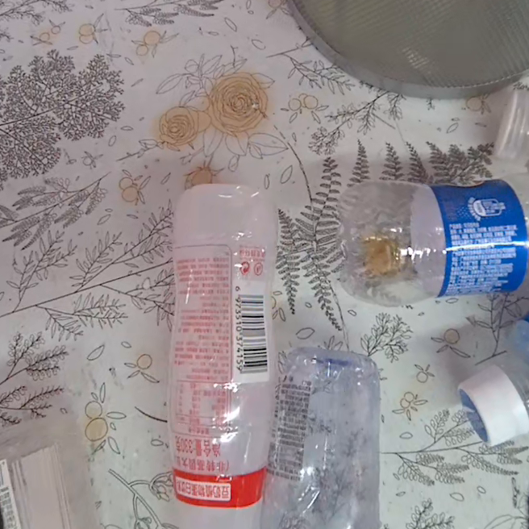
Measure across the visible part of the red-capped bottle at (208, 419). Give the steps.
Real span ≈ 4.9 cm
Edge pixels: (170, 419), (272, 420)
Span in the image = √((272 − 170)² + (420 − 419)²) = 102 px
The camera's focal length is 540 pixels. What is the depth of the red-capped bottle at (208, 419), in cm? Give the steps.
Depth = focal length × real span / span in the image = 540 × 4.9 / 102 = 25.9 cm
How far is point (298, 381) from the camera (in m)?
0.277
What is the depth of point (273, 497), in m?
0.277
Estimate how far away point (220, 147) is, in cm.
35.2
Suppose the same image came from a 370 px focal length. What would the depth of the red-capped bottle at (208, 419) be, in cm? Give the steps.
Depth = focal length × real span / span in the image = 370 × 4.9 / 102 = 17.8 cm
